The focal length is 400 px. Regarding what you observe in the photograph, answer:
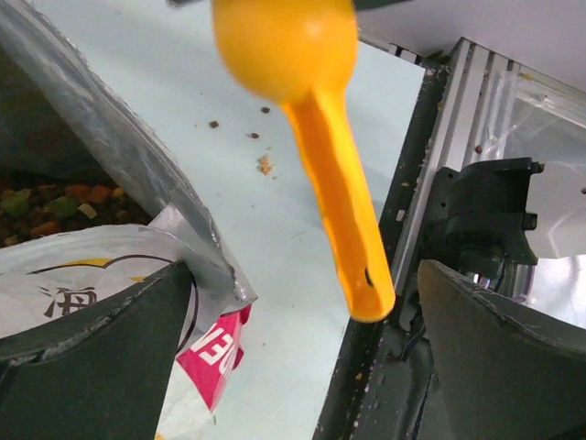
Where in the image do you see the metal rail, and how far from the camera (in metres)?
(460,137), 0.488 metres

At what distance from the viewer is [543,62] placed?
0.528 meters

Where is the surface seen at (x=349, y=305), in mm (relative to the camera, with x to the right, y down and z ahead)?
(29, 45, 204)

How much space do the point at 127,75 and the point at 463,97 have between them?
1.369 ft

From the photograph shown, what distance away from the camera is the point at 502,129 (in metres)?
0.501

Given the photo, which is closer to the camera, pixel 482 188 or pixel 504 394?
pixel 504 394

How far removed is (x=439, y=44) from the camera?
562 mm

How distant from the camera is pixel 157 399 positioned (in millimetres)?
116

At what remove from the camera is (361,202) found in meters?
0.187

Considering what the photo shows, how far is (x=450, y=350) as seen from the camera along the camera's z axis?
0.114 m

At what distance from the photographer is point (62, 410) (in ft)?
0.238

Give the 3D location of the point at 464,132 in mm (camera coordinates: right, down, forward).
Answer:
(219, -111, 492)

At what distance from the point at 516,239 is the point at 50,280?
0.299 metres

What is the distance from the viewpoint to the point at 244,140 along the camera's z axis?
0.447 m

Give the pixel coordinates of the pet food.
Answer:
(2,206)

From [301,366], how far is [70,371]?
32.9cm

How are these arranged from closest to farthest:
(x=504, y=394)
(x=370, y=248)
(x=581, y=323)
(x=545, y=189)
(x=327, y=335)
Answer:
(x=504, y=394) → (x=370, y=248) → (x=545, y=189) → (x=327, y=335) → (x=581, y=323)

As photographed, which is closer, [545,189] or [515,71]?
[545,189]

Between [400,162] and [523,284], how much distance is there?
0.196m
